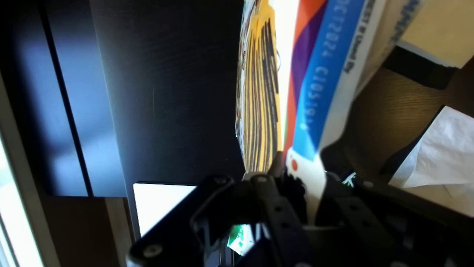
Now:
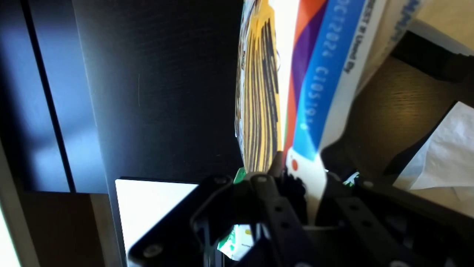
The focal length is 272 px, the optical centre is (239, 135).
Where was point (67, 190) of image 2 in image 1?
[85, 194]
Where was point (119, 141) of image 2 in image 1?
[136, 148]
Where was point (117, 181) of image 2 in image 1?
[135, 185]
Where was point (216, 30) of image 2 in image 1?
[222, 48]
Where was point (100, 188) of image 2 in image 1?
[117, 192]
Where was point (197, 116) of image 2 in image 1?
[207, 124]
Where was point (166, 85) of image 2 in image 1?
[178, 97]
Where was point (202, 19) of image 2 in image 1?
[209, 38]
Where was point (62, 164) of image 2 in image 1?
[81, 170]
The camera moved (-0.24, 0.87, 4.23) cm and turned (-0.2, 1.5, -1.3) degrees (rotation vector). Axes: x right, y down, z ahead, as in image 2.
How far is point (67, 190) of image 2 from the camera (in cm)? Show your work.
In image 1: (85, 194)
Lens distortion: small
Corrected for the turn = (85, 194) rotated by (0.2, -1.5, 1.3) degrees = (74, 190)
Parallax in x = 74 - 67 = 7 px, too small to triangulate
Depth ~ 84.8 cm
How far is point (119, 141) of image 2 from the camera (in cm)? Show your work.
In image 1: (136, 148)
Lens distortion: small
Corrected for the turn = (136, 148) rotated by (0.2, -1.5, 1.3) degrees = (128, 145)
Parallax in x = 128 - 119 = 9 px, too small to triangulate
Depth ~ 46.3 cm
